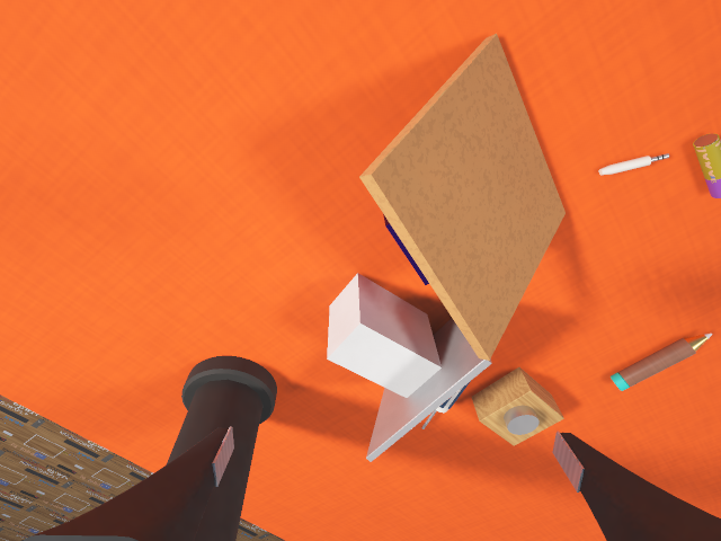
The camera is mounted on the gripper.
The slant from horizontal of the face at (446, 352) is 72°.
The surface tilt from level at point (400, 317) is 90°.
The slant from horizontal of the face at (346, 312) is 90°.
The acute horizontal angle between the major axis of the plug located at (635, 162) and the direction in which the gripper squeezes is 15°.
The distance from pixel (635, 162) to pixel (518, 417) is 243 mm.
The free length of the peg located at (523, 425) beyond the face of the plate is 11 mm.
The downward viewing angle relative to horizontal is 57°.
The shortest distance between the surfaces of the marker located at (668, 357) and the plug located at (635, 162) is 196 mm.
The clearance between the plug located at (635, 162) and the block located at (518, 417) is 202 mm.
